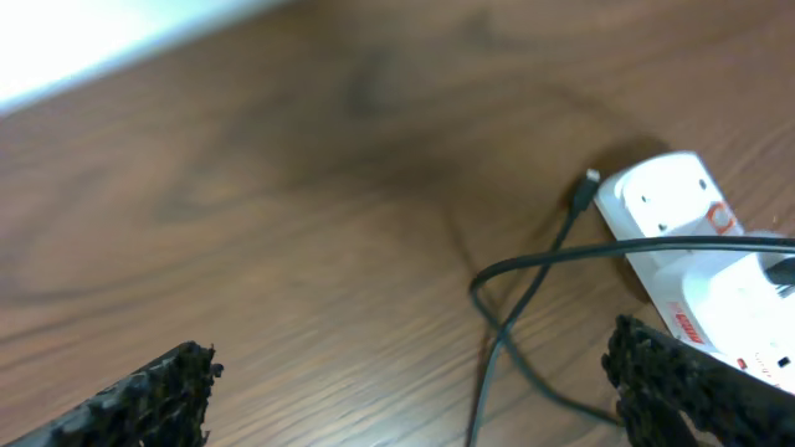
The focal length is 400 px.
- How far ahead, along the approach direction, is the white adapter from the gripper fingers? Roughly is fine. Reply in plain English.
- 4 inches ahead.
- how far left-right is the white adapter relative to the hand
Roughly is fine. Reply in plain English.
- Roughly 6 inches right for the white adapter.
